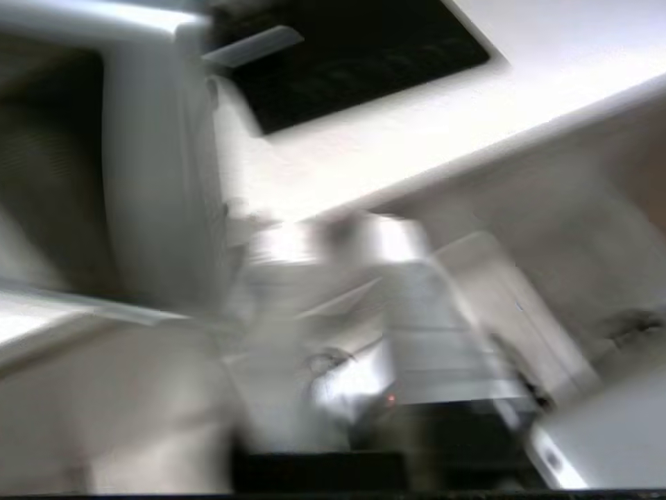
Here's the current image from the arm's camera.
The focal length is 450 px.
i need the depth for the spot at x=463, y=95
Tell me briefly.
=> The spot at x=463, y=95 lies at roughly 50.3 centimetres from the camera.
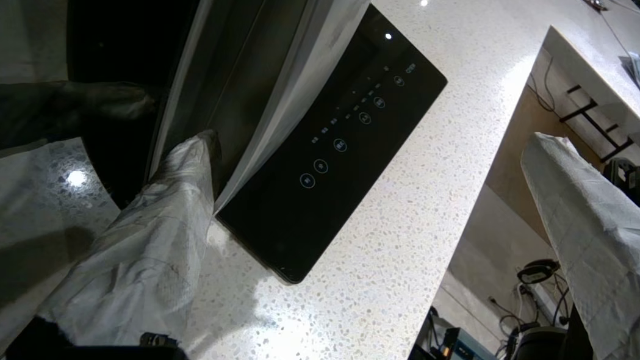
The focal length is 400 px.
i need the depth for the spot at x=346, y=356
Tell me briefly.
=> The spot at x=346, y=356 lies at roughly 26.7 centimetres from the camera.
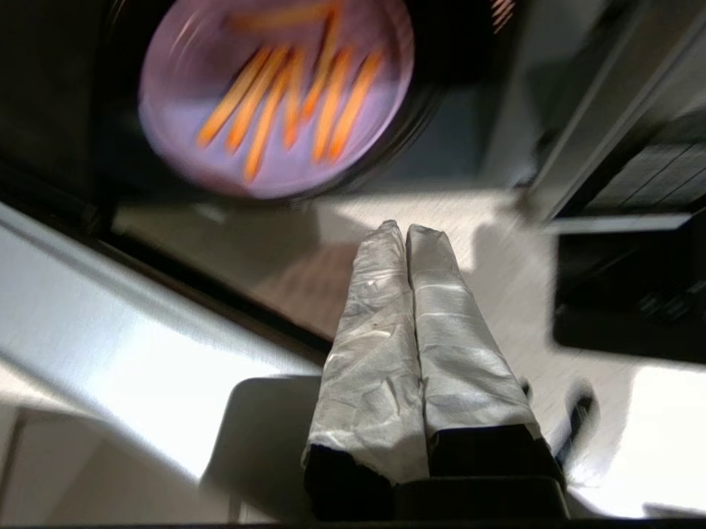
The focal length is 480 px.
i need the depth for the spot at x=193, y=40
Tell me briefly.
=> The spot at x=193, y=40 lies at roughly 37.8 centimetres from the camera.
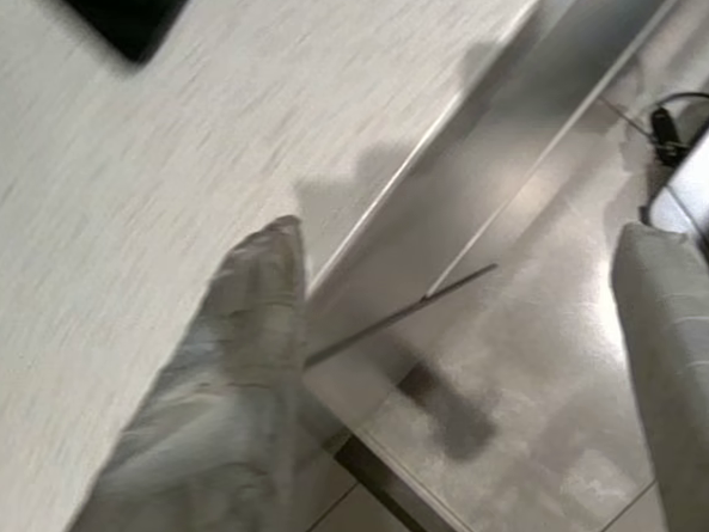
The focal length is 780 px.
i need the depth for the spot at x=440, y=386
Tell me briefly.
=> The spot at x=440, y=386 lies at roughly 108.5 centimetres from the camera.
